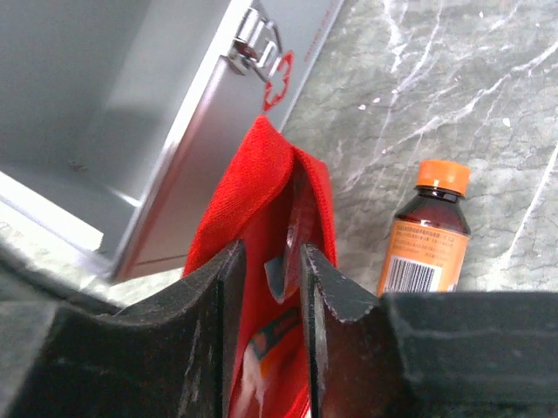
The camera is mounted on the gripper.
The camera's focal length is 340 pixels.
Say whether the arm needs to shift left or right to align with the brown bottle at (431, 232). right
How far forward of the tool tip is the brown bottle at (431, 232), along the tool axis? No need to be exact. approximately 3 centimetres
